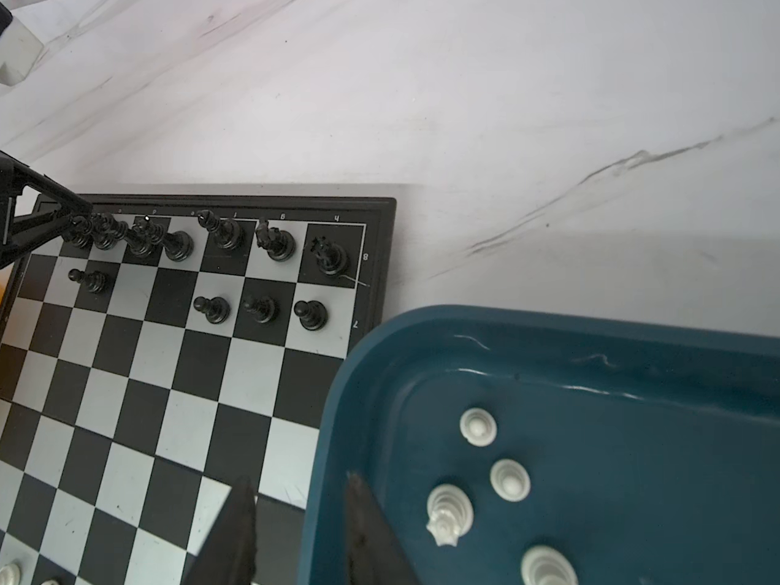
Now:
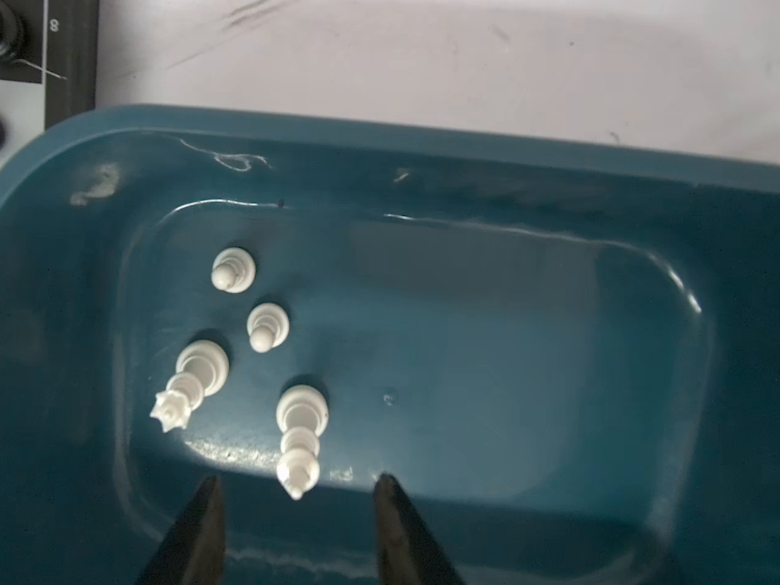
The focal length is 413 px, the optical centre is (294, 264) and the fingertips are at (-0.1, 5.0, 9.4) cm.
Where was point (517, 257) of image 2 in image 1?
[769, 447]
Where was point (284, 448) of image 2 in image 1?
out of view
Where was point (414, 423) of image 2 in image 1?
out of view
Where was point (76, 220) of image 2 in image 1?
[378, 374]
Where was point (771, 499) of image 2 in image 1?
out of view
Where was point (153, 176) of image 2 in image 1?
[425, 350]
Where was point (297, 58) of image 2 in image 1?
[522, 273]
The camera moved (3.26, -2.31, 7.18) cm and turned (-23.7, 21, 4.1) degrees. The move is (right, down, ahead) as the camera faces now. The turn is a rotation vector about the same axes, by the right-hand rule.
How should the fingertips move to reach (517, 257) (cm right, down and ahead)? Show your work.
In image 1: (769, 447)
Lens distortion: small, but non-square pixels can throw off triangulation
Estimated depth: about 15.1 cm
Right of the camera = (x - centre x) * depth / focal length = (517 - 294) * 15.1 / 413 = 8.2 cm
Down from the camera = (y - centre y) * depth / focal length = (257 - 264) * 15.1 / 413 = -0.3 cm
From the fingertips = (right, down, depth) - fingertips = (8.2, -0.3, 15.1) - (-0.1, 5.0, 9.4) = (8.3, -5.3, 5.7) cm
Between the fingers? no
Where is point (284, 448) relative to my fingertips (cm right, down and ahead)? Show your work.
In image 1: out of view, so can't triangulate
Estimated depth: about 13.3 cm
Right of the camera: about -0.3 cm
Down from the camera: about 5.6 cm
From the fingertips = (right, down, depth) - fingertips = (-0.3, 5.6, 13.3) - (-0.1, 5.0, 9.4) = (-0.2, 0.6, 3.9) cm
Between the fingers? no
